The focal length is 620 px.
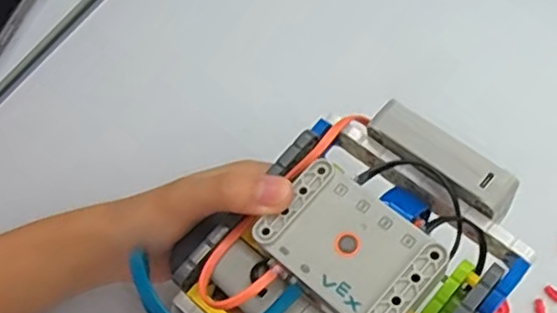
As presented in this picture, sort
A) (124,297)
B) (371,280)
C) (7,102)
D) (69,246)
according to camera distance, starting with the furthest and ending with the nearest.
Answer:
(7,102) > (124,297) > (69,246) > (371,280)

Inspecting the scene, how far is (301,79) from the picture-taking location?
52.2 cm

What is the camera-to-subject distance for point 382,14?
51.8cm

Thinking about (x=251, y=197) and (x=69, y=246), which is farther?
(x=69, y=246)

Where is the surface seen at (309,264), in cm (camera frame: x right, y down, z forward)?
(1.3, 4.7, 27.0)

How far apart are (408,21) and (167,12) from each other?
0.634 ft

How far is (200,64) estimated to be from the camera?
505mm

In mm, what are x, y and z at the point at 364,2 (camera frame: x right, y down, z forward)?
(70, -125, 519)

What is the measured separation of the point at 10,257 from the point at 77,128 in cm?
15.5

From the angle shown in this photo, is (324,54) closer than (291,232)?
No

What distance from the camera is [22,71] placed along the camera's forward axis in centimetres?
44.8

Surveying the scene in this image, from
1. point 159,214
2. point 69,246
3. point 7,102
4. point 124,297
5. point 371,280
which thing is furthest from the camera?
point 7,102

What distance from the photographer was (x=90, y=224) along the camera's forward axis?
0.330m

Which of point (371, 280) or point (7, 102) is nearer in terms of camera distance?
point (371, 280)

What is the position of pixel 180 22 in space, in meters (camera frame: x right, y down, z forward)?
(-0.077, -0.105, 0.497)

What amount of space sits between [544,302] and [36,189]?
36.7cm

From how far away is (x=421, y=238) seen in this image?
0.268 meters

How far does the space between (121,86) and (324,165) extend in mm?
250

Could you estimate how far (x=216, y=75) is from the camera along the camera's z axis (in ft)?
1.673

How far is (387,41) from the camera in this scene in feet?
1.704

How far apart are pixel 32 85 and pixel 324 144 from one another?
243 millimetres

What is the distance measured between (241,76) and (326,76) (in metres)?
0.070

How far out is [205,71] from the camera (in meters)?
0.507
